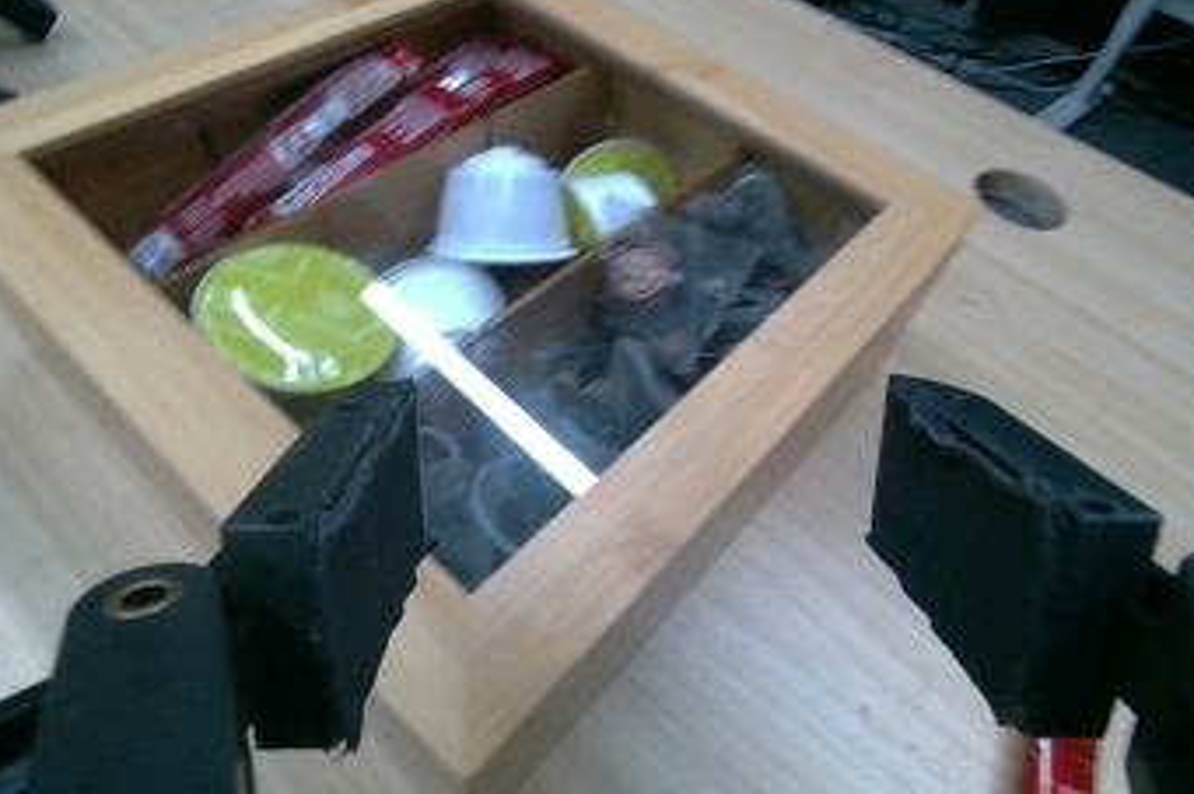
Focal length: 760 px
### How wide does the glazed lid seen at 281,316 measure? A rough figure will do.
41 millimeters

### What's the distance to the glazed lid seen at 281,316 from the camera position? A rough figure will do.
204 millimeters

